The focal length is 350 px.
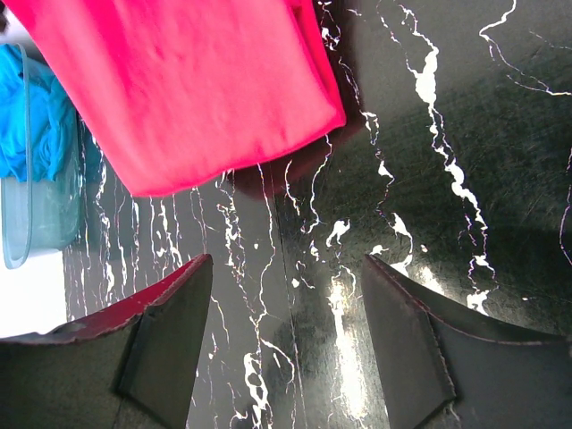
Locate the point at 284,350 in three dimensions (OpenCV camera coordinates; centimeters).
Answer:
(-0.4, 9.9, 26.1)

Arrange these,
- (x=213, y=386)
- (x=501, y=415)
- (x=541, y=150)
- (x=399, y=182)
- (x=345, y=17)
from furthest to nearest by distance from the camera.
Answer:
(x=213, y=386) → (x=345, y=17) → (x=399, y=182) → (x=541, y=150) → (x=501, y=415)

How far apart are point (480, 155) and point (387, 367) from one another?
0.115m

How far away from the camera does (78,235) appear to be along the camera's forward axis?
1.951 feet

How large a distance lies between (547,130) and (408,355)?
0.125 meters

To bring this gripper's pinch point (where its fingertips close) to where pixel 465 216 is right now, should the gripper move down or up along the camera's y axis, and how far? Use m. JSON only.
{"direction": "up", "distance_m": 0.020}

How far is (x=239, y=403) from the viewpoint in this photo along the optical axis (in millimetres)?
298

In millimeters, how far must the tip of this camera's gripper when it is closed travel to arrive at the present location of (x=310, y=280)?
98

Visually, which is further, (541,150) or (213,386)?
(213,386)

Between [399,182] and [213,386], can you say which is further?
[213,386]

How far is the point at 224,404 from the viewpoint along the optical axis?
0.313 metres

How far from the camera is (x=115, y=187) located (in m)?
0.482

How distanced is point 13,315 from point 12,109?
0.374 m

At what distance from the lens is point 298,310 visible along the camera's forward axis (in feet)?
0.824

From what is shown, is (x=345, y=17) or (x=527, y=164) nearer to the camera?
(x=527, y=164)

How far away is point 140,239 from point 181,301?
1.160 ft

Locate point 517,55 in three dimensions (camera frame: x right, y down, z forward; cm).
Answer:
(10.4, -7.4, 15.8)

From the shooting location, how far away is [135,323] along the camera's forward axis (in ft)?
0.259

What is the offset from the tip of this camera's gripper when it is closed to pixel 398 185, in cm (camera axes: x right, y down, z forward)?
(6.3, -3.8, 4.9)

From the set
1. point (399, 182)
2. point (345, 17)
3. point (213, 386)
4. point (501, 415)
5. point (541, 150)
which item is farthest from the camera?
point (213, 386)

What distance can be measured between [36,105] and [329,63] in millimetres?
606

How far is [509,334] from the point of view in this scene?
67 millimetres

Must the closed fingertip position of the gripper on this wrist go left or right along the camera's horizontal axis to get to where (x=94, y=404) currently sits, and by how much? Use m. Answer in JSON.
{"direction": "left", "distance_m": 0.034}

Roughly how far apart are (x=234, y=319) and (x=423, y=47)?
9.61 inches

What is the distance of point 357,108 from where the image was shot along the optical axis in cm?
21.6

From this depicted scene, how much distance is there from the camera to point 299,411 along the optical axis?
25.1cm

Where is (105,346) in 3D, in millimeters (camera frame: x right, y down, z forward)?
(-34, 23, 64)
